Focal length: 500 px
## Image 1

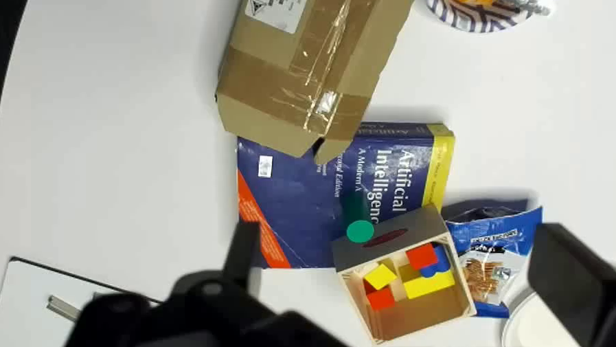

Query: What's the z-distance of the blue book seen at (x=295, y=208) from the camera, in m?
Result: 0.589
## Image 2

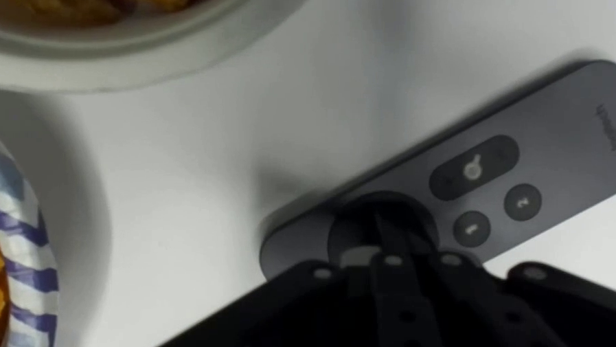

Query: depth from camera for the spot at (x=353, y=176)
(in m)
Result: 0.176
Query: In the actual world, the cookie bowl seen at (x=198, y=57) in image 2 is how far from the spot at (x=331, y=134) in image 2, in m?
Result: 0.072
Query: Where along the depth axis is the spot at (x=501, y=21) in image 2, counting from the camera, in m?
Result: 0.171
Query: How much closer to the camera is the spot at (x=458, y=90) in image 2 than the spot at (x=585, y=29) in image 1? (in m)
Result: 0.377
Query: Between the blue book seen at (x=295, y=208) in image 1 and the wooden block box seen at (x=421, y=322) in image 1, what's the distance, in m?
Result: 0.212
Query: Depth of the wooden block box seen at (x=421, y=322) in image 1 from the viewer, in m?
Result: 0.623
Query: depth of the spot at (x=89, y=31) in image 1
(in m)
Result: 0.512
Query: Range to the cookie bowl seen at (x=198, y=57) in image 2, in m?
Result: 0.111
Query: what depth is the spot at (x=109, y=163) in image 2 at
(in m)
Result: 0.170
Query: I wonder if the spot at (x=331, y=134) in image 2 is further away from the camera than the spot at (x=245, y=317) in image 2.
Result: yep
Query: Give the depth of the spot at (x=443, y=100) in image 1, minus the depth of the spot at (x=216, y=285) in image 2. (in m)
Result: 0.400
